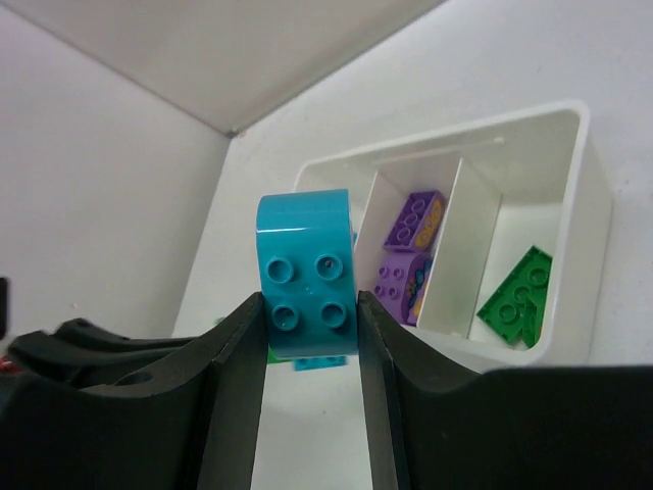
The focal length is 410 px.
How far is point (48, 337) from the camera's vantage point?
23.1 centimetres

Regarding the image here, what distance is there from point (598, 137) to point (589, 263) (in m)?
0.118

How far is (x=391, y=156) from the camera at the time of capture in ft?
1.070

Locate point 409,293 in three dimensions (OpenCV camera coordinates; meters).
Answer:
(0.064, 0.036, 0.321)

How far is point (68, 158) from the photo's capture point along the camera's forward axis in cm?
73.4

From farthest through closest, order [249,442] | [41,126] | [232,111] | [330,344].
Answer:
[232,111] → [41,126] → [330,344] → [249,442]

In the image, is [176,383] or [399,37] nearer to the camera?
[176,383]

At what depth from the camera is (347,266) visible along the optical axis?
0.133 meters

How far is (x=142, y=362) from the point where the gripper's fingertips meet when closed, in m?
0.143

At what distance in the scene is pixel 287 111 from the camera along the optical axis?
28.00 inches

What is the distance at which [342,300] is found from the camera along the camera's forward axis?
0.135 metres

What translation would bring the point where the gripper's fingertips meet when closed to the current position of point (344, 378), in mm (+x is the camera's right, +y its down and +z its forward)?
(21, 107, 242)

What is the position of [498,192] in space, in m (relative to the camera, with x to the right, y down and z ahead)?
(0.133, -0.044, 0.315)

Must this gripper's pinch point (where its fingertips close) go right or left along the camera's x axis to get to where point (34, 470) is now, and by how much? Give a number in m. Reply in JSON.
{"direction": "left", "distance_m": 0.021}

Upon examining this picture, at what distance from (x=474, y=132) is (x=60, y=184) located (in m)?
0.743

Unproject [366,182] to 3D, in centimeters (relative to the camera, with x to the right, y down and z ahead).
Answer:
(3.6, -6.2, 38.4)

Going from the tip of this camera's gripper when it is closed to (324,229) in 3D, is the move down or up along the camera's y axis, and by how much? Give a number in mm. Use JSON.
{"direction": "up", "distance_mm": 25}

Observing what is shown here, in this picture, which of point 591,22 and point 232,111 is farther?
point 232,111

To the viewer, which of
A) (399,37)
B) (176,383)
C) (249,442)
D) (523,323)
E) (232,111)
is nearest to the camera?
(176,383)

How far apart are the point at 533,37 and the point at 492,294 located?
0.794 feet

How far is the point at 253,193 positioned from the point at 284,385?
1.172 ft

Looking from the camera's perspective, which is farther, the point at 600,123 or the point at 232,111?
the point at 232,111

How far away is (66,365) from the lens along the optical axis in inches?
8.79

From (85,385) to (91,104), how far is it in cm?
71.7

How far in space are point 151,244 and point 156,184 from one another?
12.7cm

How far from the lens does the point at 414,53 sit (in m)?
0.487

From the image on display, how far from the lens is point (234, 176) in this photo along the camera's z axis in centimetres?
79.4
